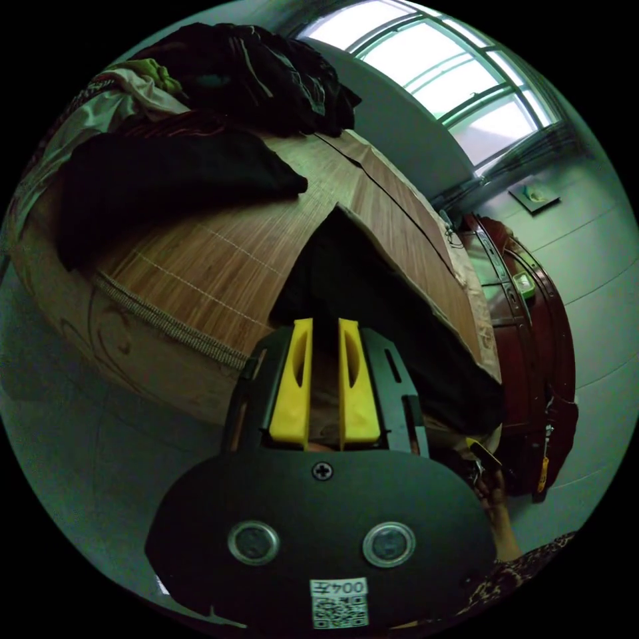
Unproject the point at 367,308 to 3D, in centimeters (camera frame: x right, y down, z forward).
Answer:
(8.8, -3.1, 35.0)

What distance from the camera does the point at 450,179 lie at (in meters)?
1.74

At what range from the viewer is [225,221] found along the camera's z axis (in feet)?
0.76

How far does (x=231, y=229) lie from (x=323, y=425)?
0.32 meters

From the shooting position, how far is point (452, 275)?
1.02m

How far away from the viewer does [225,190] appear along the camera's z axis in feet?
0.71

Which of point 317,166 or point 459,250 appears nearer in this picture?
point 317,166

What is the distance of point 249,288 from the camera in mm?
228

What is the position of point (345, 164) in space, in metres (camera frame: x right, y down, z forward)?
(0.097, -0.648, 0.595)

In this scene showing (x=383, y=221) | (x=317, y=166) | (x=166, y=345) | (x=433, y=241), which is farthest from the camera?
(x=433, y=241)

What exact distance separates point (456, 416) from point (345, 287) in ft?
1.68

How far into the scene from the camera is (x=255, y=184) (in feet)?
0.83

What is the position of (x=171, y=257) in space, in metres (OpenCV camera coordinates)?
(-0.181, -0.082, 0.176)

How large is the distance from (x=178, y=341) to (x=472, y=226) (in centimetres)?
274.8

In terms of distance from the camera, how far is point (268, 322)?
22.9cm

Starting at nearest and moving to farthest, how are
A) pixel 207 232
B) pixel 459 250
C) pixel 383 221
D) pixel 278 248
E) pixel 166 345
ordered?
pixel 166 345 < pixel 207 232 < pixel 278 248 < pixel 383 221 < pixel 459 250

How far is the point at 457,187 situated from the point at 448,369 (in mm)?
2902

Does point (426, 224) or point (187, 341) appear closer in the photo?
point (187, 341)

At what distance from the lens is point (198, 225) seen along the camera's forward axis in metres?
0.20

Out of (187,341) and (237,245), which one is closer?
(187,341)

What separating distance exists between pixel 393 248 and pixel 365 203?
18.4cm

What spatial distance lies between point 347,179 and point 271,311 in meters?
0.60

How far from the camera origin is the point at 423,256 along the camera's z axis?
2.370ft
